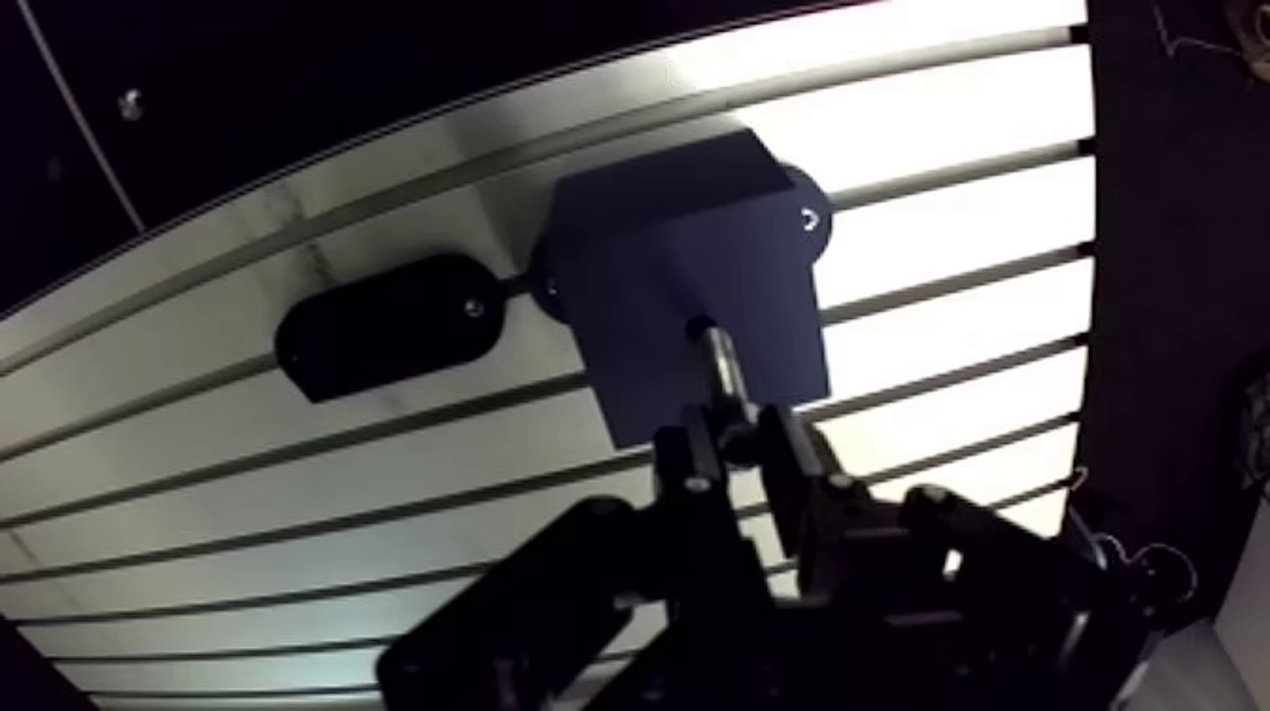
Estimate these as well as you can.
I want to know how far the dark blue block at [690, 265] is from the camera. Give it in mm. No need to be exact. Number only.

207

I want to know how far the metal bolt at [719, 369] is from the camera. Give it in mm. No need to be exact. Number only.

191

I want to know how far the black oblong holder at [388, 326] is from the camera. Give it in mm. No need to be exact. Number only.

282

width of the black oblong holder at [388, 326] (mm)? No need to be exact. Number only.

44

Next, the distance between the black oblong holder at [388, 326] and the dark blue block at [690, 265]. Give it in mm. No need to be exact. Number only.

135

